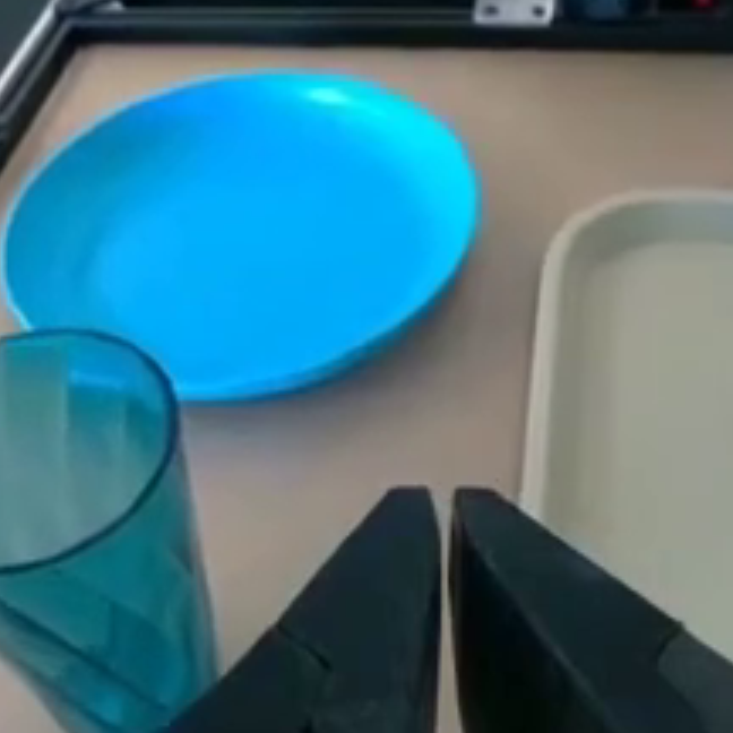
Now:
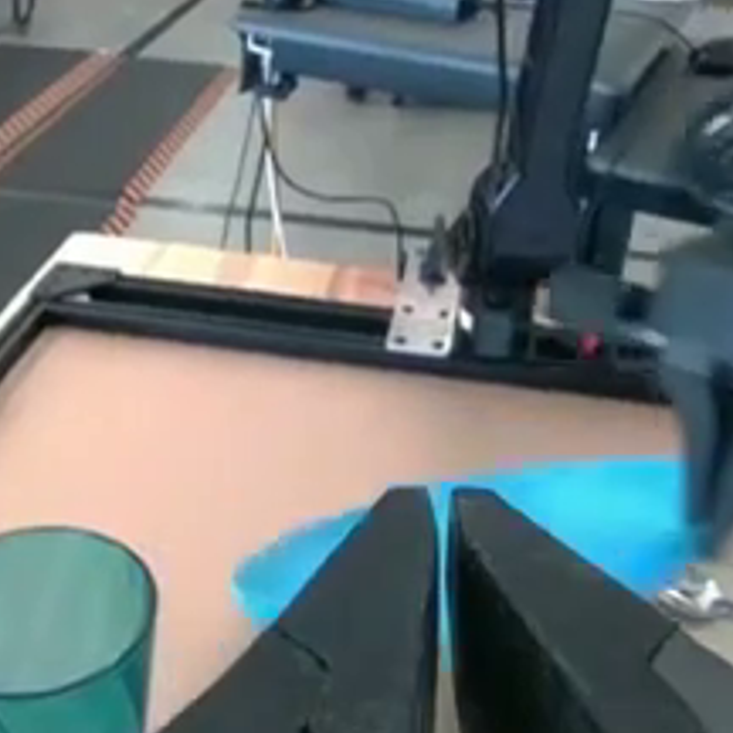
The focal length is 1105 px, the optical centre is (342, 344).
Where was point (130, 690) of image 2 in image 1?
[160, 528]
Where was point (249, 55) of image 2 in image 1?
out of view
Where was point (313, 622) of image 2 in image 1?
on the gripper
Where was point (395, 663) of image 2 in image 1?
on the gripper
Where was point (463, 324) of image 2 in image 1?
out of view
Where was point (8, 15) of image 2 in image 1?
out of view
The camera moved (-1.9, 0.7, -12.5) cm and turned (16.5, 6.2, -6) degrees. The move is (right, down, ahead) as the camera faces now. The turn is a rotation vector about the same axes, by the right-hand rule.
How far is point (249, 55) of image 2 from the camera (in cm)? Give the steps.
Same point in image 1: out of view, so can't triangulate
Estimated depth: about 139.0 cm
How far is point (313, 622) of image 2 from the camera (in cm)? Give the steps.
Same point in image 1: it moves with the camera, so can't triangulate
Estimated depth: about 7.5 cm
